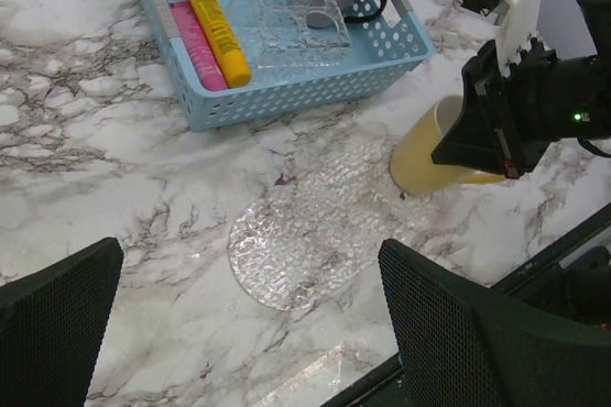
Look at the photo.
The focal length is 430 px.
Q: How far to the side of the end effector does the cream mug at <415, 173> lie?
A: Right 16.7 cm
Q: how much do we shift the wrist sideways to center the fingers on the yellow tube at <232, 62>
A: Left 3.1 cm
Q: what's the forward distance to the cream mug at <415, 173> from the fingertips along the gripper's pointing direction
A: 23.9 cm
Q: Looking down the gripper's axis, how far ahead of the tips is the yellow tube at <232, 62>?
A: 31.5 cm
